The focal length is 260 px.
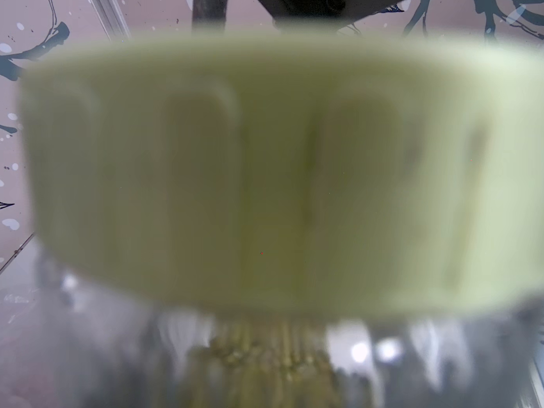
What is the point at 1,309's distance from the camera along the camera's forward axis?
6.09 inches

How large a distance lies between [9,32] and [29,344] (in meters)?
0.591

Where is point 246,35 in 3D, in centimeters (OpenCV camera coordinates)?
(-0.6, -3.7, 5.9)

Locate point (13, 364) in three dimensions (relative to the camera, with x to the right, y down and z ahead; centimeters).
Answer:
(-14.6, 8.4, 14.7)

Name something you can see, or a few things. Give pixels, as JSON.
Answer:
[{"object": "glass jar", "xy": [398, 352]}]

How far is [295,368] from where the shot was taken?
0.279ft

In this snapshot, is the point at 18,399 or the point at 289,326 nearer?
the point at 289,326

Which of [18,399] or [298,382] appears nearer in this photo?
[298,382]

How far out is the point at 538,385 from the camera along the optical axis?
0.315 m

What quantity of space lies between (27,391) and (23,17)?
2.108 ft

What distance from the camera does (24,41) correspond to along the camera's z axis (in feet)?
1.591

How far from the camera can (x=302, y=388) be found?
0.325 feet

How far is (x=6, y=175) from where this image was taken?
489mm

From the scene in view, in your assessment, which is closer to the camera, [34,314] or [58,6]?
[34,314]

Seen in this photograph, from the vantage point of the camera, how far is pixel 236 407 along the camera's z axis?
7.1 cm

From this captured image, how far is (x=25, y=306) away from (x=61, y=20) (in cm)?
64.6

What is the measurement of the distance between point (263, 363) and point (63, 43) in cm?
76.3

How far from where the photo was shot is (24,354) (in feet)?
0.513
